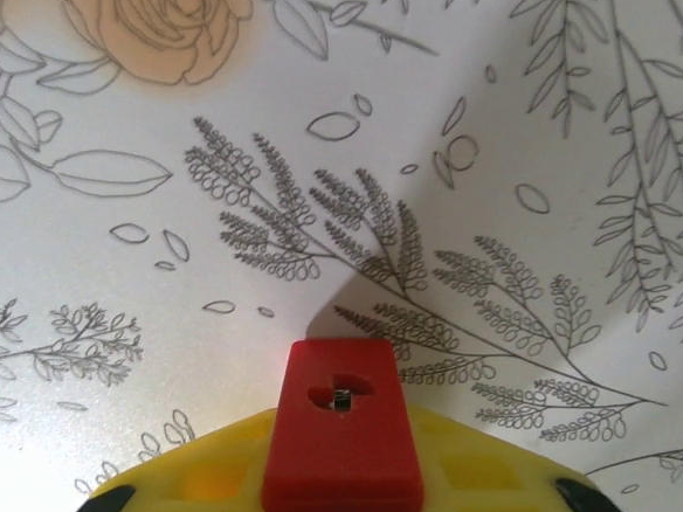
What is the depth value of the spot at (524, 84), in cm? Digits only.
8.1

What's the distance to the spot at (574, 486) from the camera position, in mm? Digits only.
61

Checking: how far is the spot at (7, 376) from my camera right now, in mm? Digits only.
91

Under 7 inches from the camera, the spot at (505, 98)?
Yes

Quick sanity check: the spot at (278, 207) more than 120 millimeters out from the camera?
No

